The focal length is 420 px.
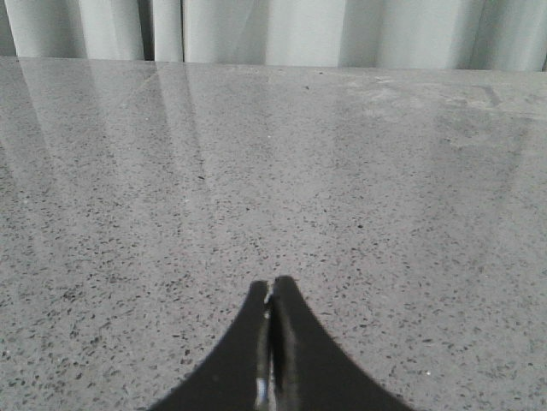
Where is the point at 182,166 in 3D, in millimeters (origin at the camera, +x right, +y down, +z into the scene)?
(-70, -23, 336)

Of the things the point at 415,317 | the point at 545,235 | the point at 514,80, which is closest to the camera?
the point at 415,317

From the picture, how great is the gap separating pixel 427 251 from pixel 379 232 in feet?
0.10

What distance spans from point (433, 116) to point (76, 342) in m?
0.39

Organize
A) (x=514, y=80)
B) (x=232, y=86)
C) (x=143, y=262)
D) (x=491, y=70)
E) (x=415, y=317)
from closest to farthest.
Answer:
(x=415, y=317), (x=143, y=262), (x=232, y=86), (x=514, y=80), (x=491, y=70)

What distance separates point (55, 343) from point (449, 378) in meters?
0.17

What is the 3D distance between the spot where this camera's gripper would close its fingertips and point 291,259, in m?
0.12

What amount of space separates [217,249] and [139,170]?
0.399ft

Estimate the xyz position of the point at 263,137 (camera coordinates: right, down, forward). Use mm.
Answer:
(-6, -54, 392)

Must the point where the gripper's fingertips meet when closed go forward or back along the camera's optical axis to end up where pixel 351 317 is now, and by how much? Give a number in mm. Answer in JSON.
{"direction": "forward", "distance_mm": 86}

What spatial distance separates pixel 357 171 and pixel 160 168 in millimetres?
156

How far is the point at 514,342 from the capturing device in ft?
0.63

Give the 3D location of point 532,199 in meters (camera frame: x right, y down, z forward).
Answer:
(0.185, 0.002, 0.300)

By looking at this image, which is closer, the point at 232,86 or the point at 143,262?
the point at 143,262

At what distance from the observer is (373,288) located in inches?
8.60

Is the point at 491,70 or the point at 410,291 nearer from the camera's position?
the point at 410,291

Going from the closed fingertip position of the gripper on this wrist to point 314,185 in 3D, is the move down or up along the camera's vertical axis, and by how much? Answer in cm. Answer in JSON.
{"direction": "up", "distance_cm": 4.0}

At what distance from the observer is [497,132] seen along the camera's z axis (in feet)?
1.34

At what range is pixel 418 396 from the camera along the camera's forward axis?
0.550ft

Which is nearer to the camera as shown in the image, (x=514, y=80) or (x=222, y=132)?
(x=222, y=132)

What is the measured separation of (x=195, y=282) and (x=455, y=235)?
160mm

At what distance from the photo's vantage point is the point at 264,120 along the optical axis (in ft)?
1.42

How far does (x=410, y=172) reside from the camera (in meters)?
0.33

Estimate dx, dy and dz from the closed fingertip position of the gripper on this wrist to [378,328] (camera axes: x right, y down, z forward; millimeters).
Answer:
(47, 30, 80)

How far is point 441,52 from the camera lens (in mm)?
608

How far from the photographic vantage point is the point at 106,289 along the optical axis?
21.5 cm

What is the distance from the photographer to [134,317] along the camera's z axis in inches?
7.87
